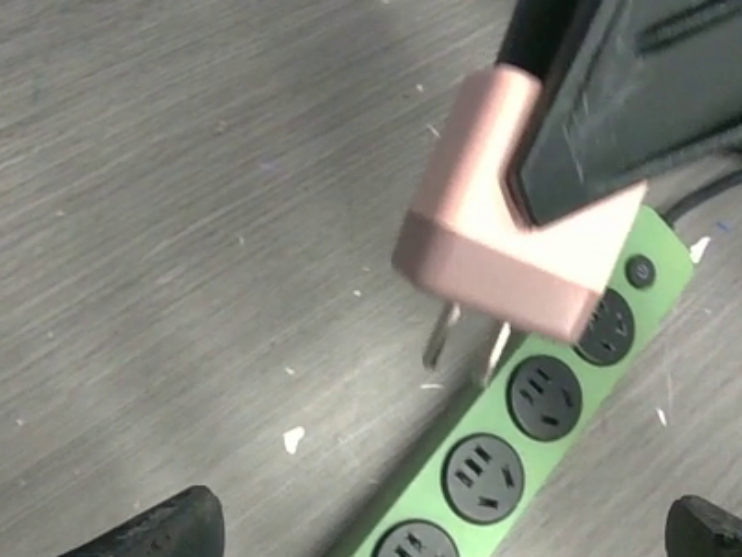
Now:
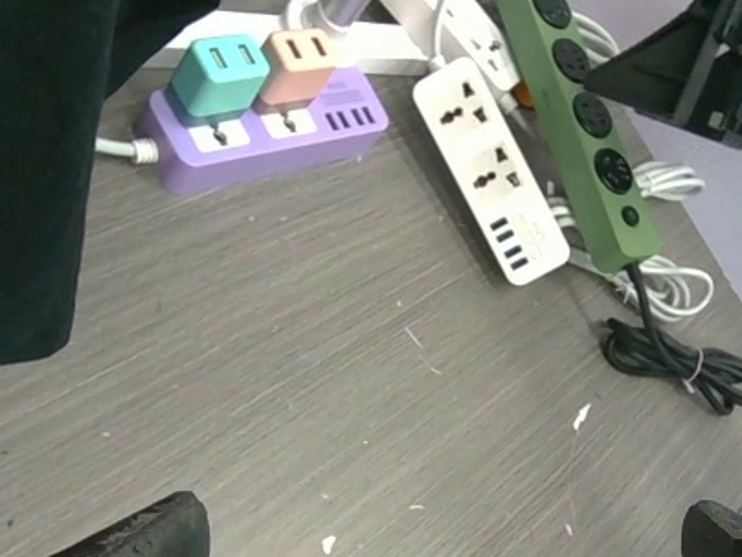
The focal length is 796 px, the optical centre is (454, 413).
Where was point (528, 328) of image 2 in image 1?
hidden
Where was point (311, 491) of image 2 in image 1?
[269, 365]
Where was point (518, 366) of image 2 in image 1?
hidden
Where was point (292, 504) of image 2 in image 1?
[240, 383]
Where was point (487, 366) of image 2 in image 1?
hidden
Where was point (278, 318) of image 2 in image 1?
[226, 110]
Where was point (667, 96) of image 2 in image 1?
out of view
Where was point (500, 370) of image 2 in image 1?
hidden
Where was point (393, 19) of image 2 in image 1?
out of view
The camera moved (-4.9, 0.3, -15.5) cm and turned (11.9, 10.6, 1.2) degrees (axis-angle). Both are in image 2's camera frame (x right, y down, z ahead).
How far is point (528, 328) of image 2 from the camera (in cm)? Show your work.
Match in image 1: hidden, so can't triangulate
Estimated depth ~ 58.8 cm
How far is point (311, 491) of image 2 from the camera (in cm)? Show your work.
Match in image 1: (269, 365)
Lens distortion: small
With the camera's turn undone = (269, 365) rotated by (-11.9, -10.6, -1.2) degrees = (102, 540)
Shift in x = 102 - 311 = -209 px
Pixels from centre = 102 - 454 = -352 px
Depth = (focal length * move right - pixels from centre * move ahead) / shift = (796 * (-4.9) - (-352) * (-15.5)) / (-209) = (-3900.4 - 5456) / (-209) = -9356.4 / (-209) = 44.8 cm
